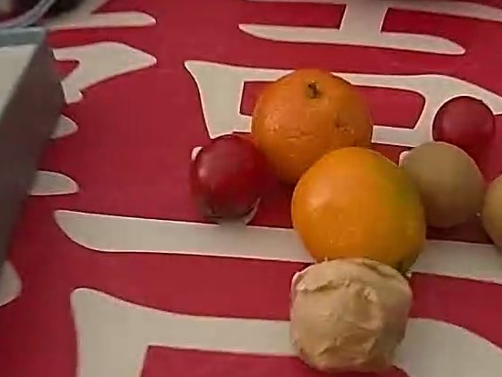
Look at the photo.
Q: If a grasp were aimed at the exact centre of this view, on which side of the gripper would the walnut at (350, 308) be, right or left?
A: Right.
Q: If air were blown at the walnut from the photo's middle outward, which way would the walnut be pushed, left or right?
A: Right.
